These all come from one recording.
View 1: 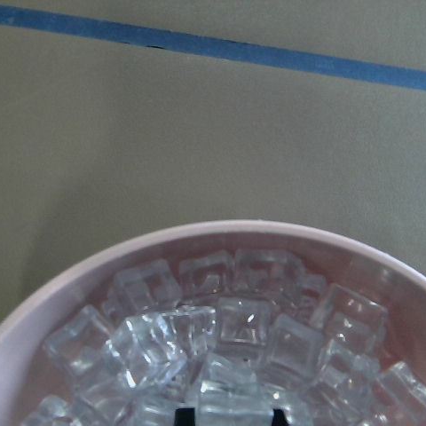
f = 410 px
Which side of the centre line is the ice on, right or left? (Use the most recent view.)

right

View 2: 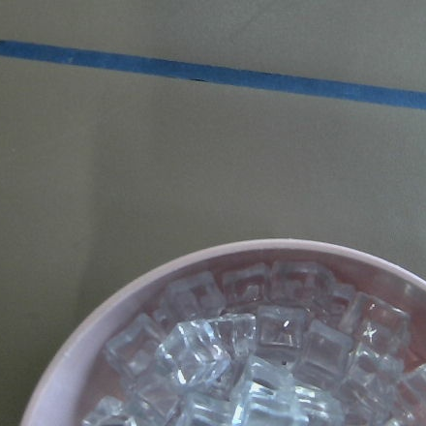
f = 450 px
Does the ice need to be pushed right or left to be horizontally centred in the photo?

left

